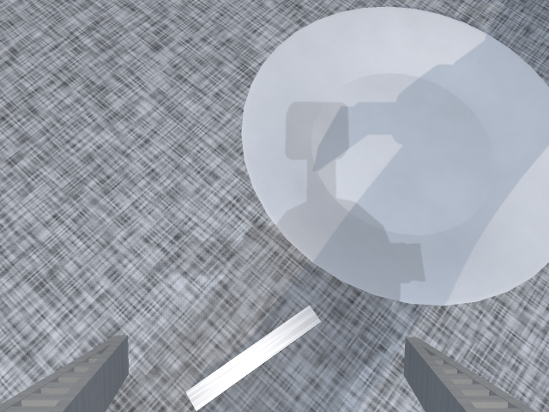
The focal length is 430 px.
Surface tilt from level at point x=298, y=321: 0°
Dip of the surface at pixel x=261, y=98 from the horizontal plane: 24°
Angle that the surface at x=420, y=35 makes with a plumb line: 66°
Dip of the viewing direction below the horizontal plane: 67°
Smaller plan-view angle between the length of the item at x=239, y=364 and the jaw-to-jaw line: 35°
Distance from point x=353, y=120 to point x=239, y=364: 0.19 m
